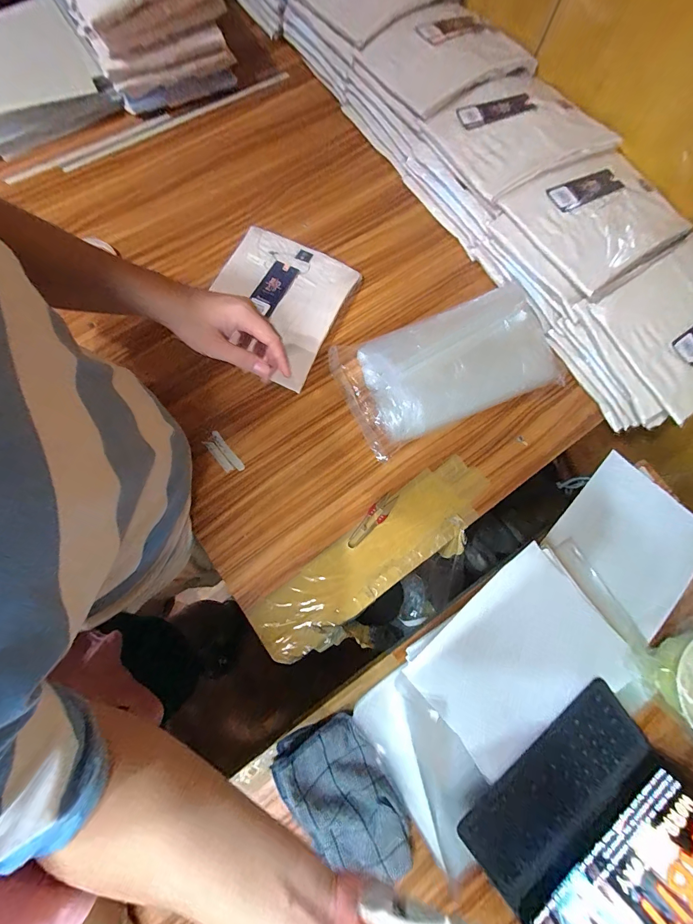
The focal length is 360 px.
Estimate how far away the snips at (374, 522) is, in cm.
54.5
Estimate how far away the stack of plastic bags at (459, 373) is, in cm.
56.1
